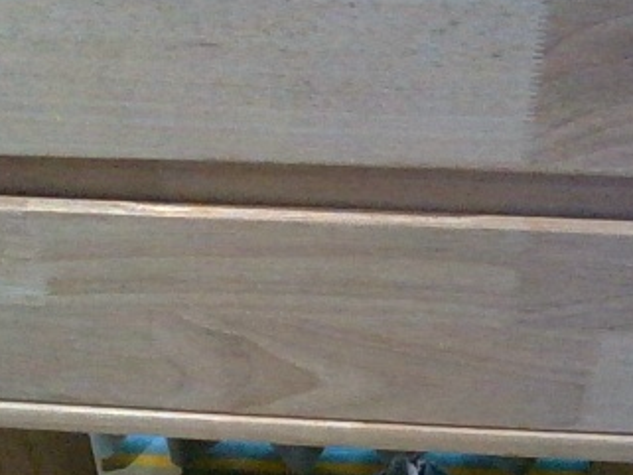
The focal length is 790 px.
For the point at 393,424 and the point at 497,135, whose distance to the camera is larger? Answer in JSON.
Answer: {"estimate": "point at 393,424"}
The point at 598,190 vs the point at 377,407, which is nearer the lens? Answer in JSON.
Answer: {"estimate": "point at 598,190"}
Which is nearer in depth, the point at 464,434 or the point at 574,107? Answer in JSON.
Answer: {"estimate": "point at 574,107"}
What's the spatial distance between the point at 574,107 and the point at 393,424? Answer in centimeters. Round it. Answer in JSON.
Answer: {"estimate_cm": 20}
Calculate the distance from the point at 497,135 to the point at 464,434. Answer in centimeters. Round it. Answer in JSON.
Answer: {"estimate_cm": 18}
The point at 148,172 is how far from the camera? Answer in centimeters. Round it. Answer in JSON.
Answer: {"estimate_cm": 40}
